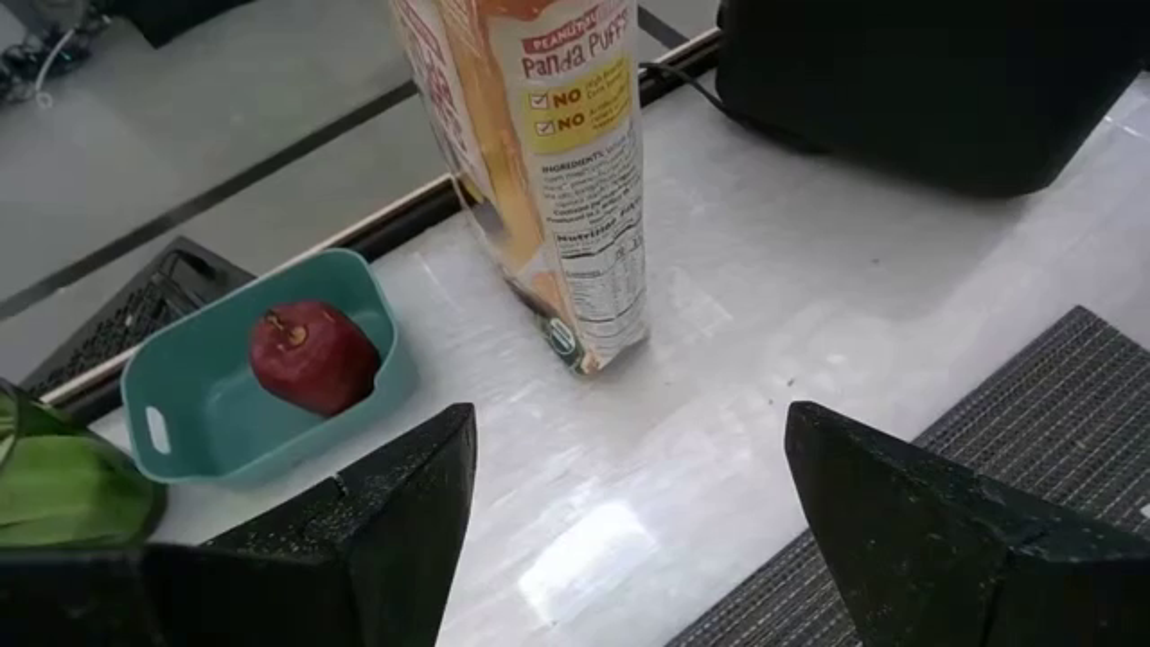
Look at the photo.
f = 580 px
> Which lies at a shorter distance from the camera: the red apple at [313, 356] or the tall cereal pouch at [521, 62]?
the tall cereal pouch
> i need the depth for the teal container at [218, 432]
37.7 centimeters
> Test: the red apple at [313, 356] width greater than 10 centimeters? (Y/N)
N
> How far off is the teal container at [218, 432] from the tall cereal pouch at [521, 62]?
33.7 centimeters
